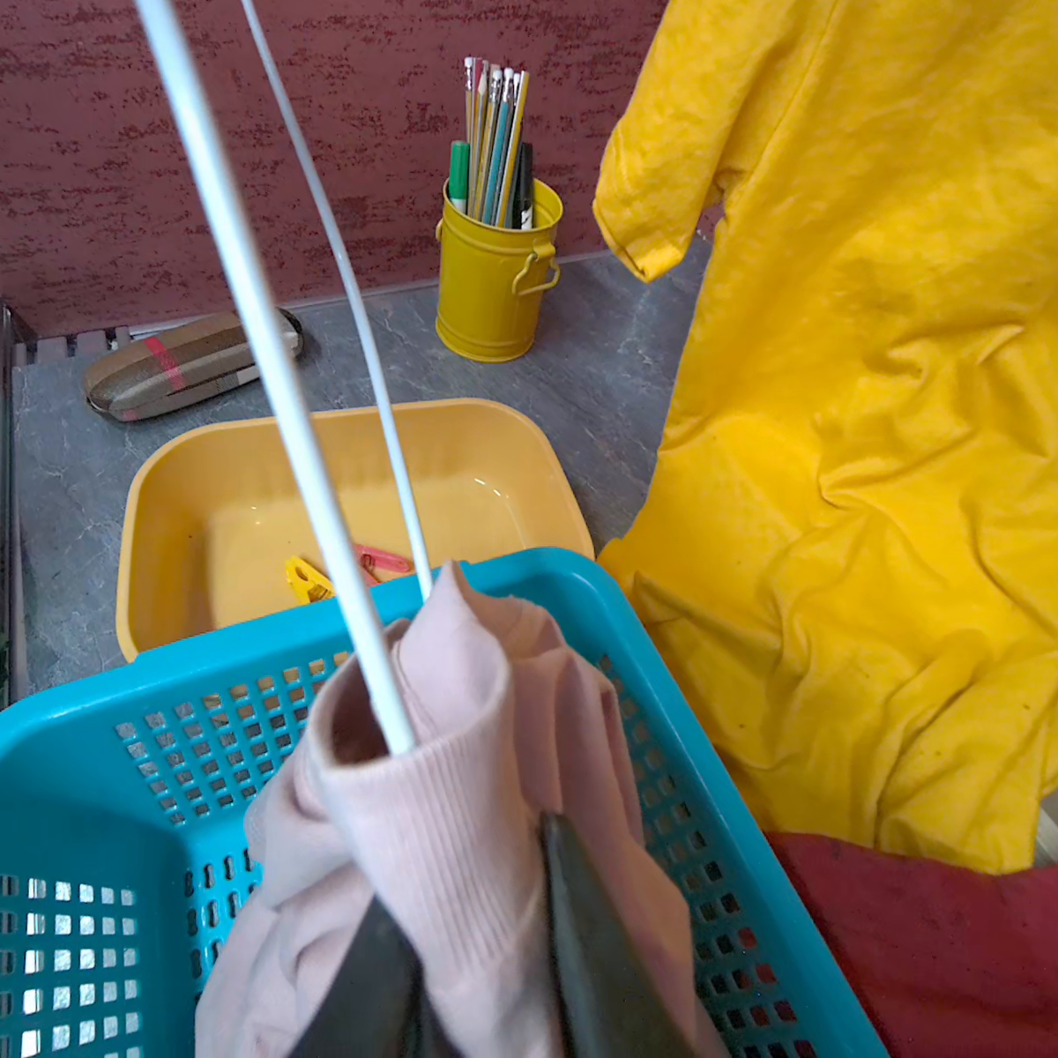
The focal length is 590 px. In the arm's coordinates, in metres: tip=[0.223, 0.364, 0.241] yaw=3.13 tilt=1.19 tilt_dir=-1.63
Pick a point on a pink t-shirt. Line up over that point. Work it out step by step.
Pink t-shirt: at (433, 823)
Going straight down, the gripper lands at: (485, 856)
Gap right in the picture ≈ -0.009 m
Gap up in the picture ≈ -0.005 m (as if seen from straight overhead; perspective puts the point's pixel above the landing spot)
Picture right, in the arm's axes = (cos(yaw), sin(yaw)) = (cos(3.13), sin(3.13)) = (-1.000, 0.012)
Picture up, in the arm's axes = (-sin(yaw), cos(yaw)) = (-0.012, -1.000)
Move = gap right × picture right + gap up × picture up = -0.009 × (-1.000, 0.012) + (-0.005) × (-0.012, -1.000) = (0.009, 0.005) m
Goal = tip + move = (0.223, 0.364) + (0.009, 0.005) = (0.232, 0.369) m
Distance to move = √(0.009² + 0.005²) = 0.010 m
Lined up before moving (within 0.02 m)? 0.010 < 0.02, so yes
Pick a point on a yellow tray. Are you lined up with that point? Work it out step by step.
Yellow tray: at (234, 458)
Going straight down, the gripper lands at: (485, 856)
Gap right in the picture ≈ -0.142 m
Gap up in the picture ≈ 0.245 m
Picture right, in the arm's axes = (cos(yaw), sin(yaw)) = (cos(3.13), sin(3.13)) = (-1.000, 0.012)
Picture up, in the arm's axes = (-sin(yaw), cos(yaw)) = (-0.012, -1.000)
Move = gap right × picture right + gap up × picture up = -0.142 × (-1.000, 0.012) + 0.245 × (-0.012, -1.000) = (0.139, -0.247) m
Goal = tip + move = (0.223, 0.364) + (0.139, -0.247) = (0.362, 0.117) m
Distance to move = √(0.139² + (-0.247)²) = 0.283 m
Lined up (within 0.02 m)? 0.283 ≥ 0.02, so no
